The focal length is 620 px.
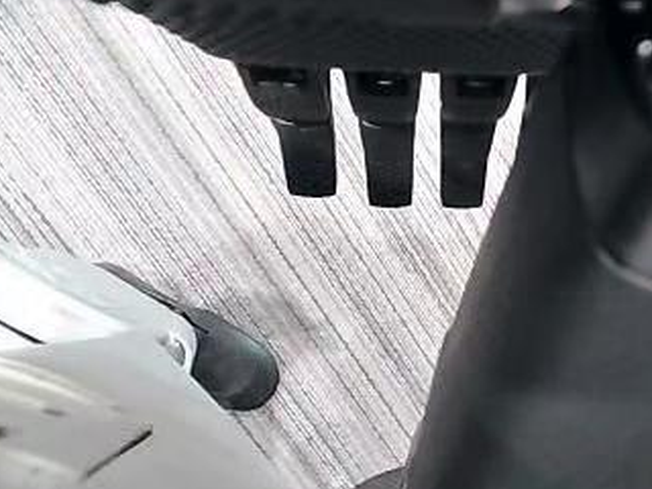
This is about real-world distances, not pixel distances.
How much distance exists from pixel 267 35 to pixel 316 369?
0.65 metres

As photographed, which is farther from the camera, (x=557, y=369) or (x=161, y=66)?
(x=161, y=66)

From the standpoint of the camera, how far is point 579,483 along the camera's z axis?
0.08m

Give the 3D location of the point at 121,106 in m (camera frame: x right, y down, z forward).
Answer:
(-0.184, -0.126, 0.628)

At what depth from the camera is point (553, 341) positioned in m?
0.07

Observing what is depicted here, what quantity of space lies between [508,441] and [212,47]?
61mm

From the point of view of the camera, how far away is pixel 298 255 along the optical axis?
2.206 feet

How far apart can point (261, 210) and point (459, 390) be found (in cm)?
58.4

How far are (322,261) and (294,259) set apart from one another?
0.099ft

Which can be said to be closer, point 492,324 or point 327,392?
point 492,324

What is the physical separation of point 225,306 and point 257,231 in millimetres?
85

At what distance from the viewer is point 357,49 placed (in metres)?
0.07

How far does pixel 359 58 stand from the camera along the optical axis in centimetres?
7.6

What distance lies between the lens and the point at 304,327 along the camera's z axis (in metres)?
0.69

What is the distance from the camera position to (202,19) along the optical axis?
0.226 ft

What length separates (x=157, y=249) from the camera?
0.65 meters

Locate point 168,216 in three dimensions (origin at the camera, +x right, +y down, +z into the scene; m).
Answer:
(-0.150, -0.025, 0.647)

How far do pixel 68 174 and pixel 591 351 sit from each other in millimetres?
629

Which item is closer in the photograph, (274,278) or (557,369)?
(557,369)

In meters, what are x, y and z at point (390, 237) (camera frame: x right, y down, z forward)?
(0.072, -0.008, 0.685)

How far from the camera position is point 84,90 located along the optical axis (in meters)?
0.62
